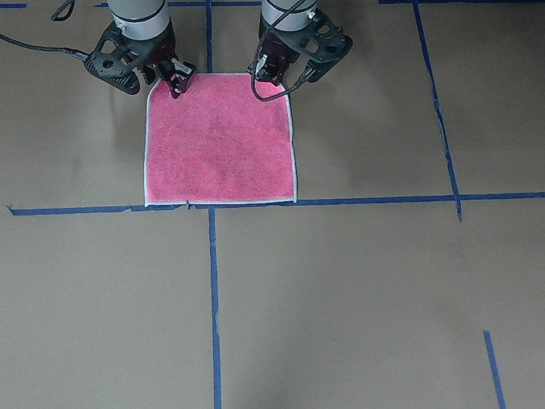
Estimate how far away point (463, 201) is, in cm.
85.4
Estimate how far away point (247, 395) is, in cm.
72.4
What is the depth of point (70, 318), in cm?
75.7
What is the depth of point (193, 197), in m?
0.839
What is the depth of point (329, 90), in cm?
92.9
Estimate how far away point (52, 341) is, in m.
0.747
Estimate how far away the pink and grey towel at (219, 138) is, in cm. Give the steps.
Edge pixels: (145, 141), (293, 135)
Physical size: about 24.8 cm
Apparent size = sqrt((293 - 145)^2 + (141 - 135)^2) = 148 px
Focal length: about 530 px
Distance = focal length * physical size / apparent size = 530 * 24.8 / 148 = 88.8 cm
